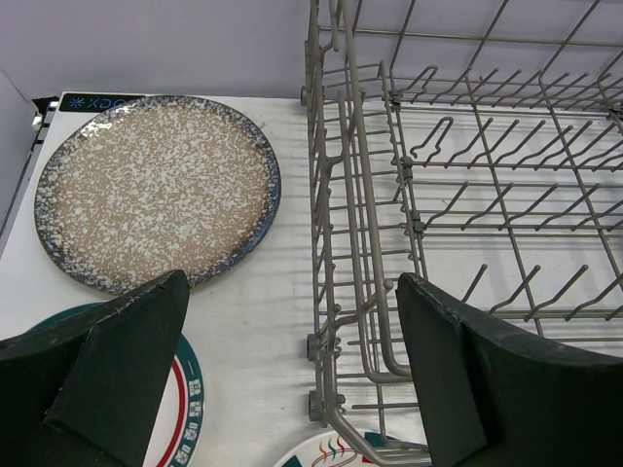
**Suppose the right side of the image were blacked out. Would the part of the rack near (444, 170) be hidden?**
yes

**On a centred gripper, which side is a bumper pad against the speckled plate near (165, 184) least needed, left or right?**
right

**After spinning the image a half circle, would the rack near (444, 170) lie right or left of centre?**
left

